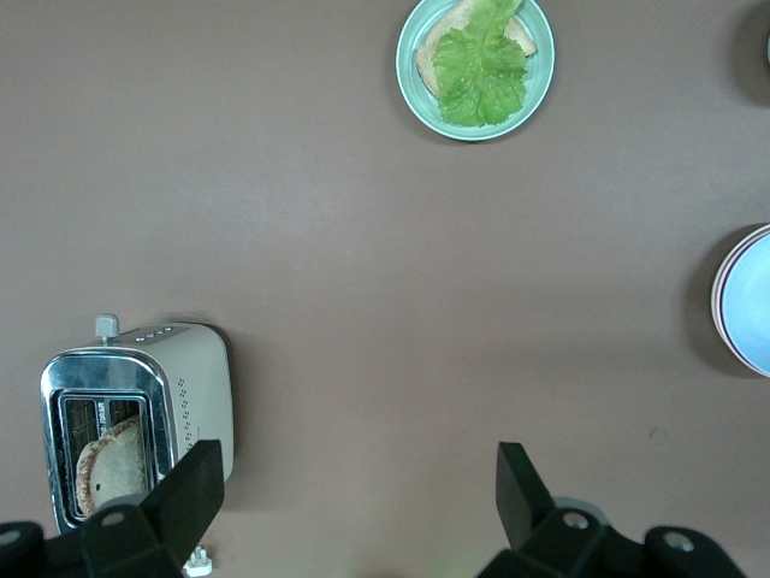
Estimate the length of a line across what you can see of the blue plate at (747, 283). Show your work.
Physical span ≈ 14.2 cm
Opposite edges: (745, 249), (745, 360)
Span in pixels = 360 − 249 = 111 px
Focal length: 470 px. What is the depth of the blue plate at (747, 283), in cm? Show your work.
Depth = focal length × physical span / span in pixels = 470 × 14.2 / 111 = 60.1 cm
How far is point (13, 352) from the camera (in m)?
0.705
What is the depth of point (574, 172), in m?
0.614
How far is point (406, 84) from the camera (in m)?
0.599
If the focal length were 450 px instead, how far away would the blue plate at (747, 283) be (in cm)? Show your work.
Depth = focal length × physical span / span in pixels = 450 × 14.2 / 111 = 57.6 cm
